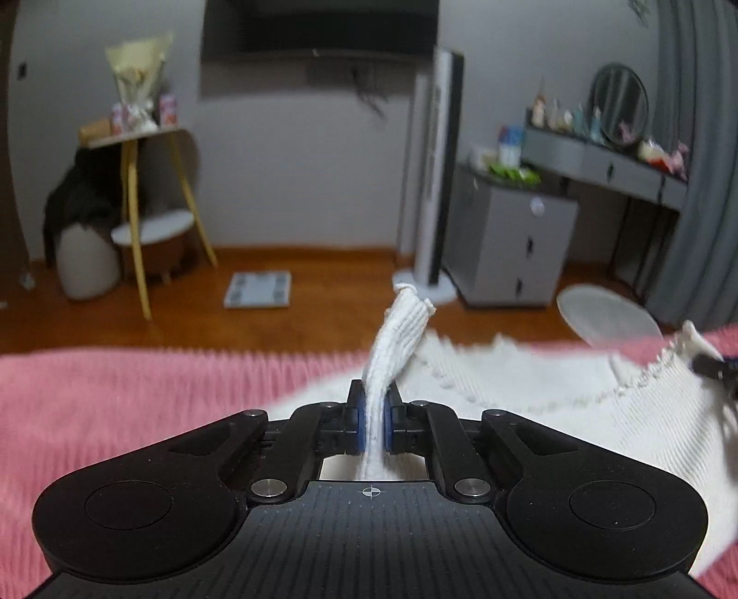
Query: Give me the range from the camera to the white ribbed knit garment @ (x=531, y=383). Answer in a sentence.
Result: Measured from the camera, the white ribbed knit garment @ (x=531, y=383) is 31.8 centimeters away.
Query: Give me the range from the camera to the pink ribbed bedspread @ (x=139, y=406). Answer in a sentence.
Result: Measured from the camera, the pink ribbed bedspread @ (x=139, y=406) is 24.7 centimeters away.
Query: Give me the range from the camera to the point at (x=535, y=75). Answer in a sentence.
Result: Measured from the camera, the point at (x=535, y=75) is 115.1 centimeters away.
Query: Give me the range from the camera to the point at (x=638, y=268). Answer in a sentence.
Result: Measured from the camera, the point at (x=638, y=268) is 158.0 centimeters away.
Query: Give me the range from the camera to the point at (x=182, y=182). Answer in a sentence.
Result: Measured from the camera, the point at (x=182, y=182) is 125.8 centimeters away.
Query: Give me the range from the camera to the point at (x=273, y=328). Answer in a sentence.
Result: Measured from the camera, the point at (x=273, y=328) is 119.3 centimeters away.
